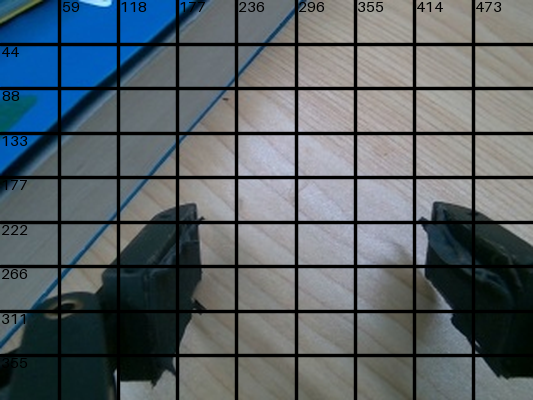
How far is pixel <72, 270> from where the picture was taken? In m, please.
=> ~0.109m.
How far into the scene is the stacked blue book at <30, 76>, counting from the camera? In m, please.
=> ~0.096m.
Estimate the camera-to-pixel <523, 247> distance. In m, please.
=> ~0.067m.
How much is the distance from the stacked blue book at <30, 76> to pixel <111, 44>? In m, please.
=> ~0.022m.
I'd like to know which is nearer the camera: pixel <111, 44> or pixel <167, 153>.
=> Pixel <111, 44>.
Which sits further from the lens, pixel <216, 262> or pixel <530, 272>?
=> Pixel <216, 262>.
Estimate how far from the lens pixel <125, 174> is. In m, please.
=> ~0.112m.
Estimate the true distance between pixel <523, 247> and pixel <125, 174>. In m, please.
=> ~0.104m.
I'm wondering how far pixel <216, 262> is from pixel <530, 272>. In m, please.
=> ~0.078m.
